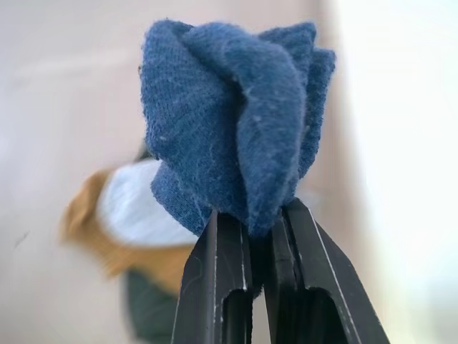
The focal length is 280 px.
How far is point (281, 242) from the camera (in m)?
0.066
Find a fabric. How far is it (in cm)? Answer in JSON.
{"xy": [262, 89], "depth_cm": 6.5}
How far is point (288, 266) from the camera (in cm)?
6.2
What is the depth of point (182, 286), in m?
0.061
